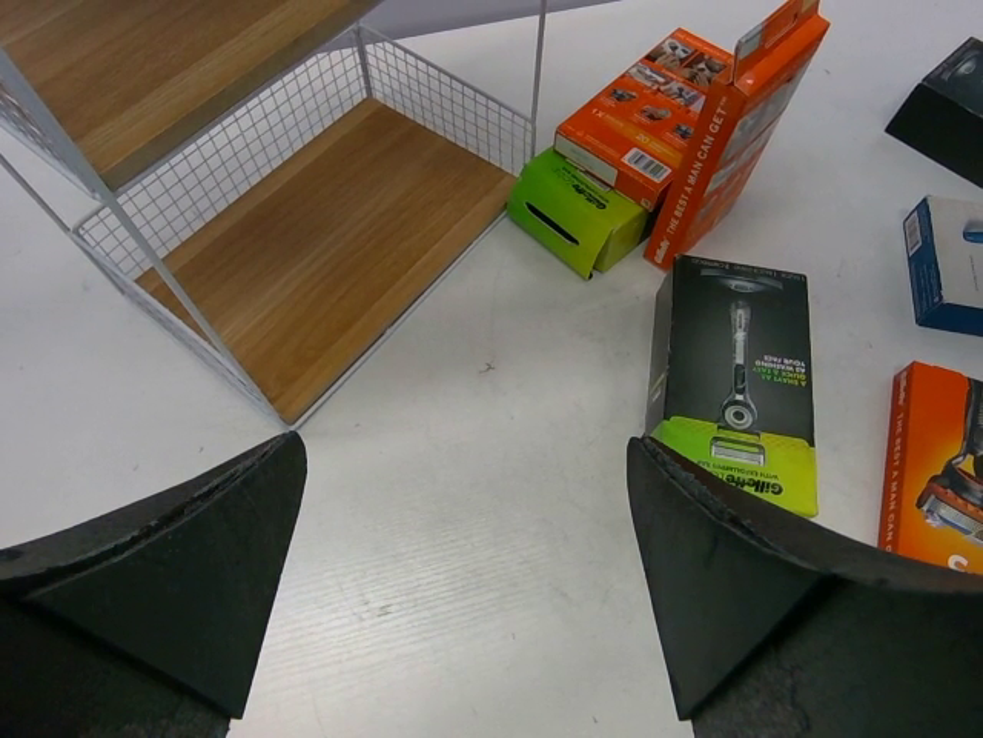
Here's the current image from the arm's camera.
Operator: For someone standing opposite the camera and facing it, is the green-ended pack located at (576, 216) to their left or right of the black-and-green pack located at (734, 377)?
Robot: Right
Operator: Going straight to the black-and-green pack located at (734, 377) from the green-ended pack located at (576, 216), does the wrist move toward the image's left or right side?
Robot: Right
